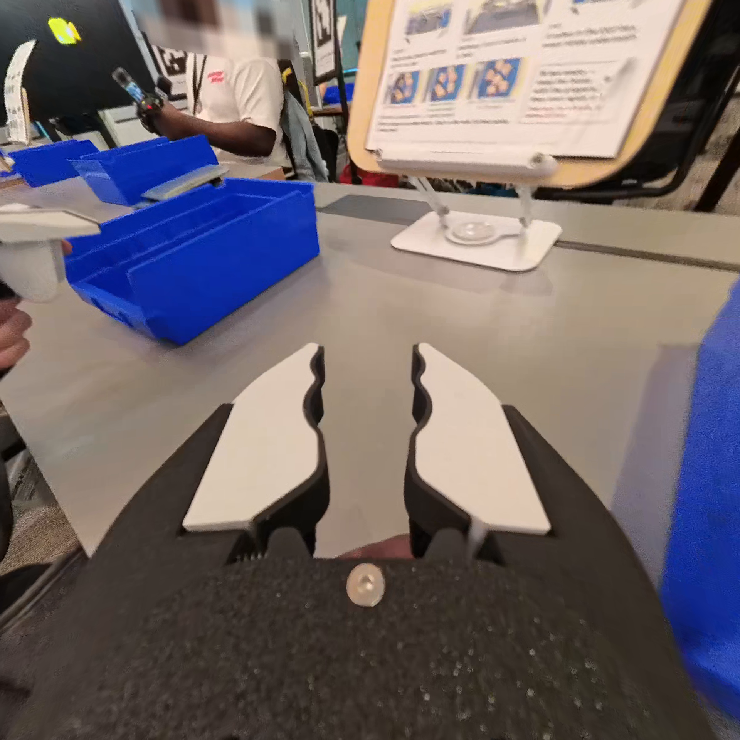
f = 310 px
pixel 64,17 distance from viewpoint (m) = 2.462
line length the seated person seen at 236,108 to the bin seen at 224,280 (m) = 1.164
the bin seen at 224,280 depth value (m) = 0.390
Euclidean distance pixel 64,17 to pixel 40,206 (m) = 3.129
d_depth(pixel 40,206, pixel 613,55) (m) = 0.655
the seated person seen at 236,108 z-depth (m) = 1.134
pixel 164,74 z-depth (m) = 1.510
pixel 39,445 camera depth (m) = 0.290
